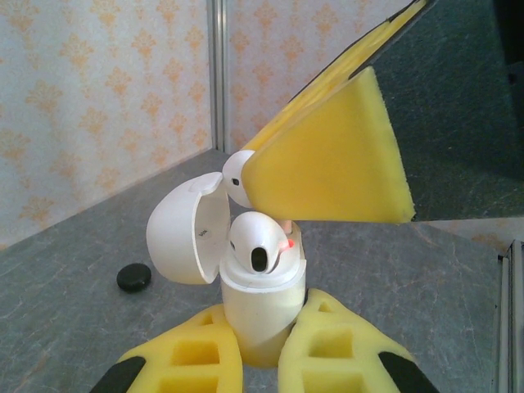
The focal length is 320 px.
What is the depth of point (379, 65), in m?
0.064
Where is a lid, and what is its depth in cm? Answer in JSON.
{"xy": [188, 225], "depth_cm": 6.9}
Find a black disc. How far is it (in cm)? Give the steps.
Location: (133, 277)
Endpoints: (117, 277), (151, 277)
Size in pixels = 151 - 117 = 34 px
True size ≈ 4.8 cm
Depth = focal length × true size / size in pixels = 320 × 4.8 / 34 = 45.2 cm
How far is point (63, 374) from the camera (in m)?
0.371
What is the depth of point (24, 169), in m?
0.542
